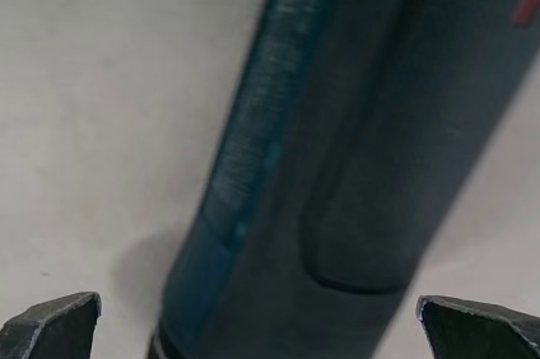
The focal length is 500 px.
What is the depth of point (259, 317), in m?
0.08
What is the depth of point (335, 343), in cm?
7.8
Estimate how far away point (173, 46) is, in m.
0.09
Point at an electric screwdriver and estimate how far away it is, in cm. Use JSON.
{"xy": [389, 60], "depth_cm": 6.0}
